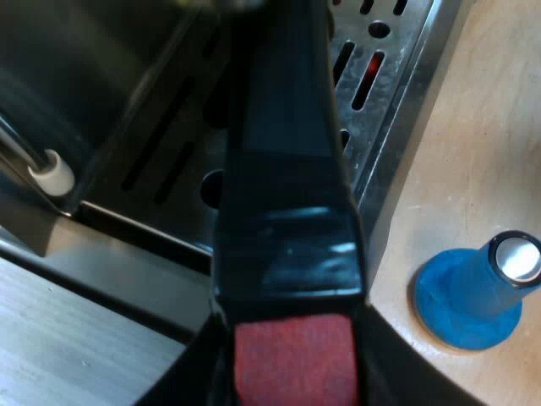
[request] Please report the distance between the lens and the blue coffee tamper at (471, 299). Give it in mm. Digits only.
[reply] 226
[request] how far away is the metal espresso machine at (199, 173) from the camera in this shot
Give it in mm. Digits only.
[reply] 231
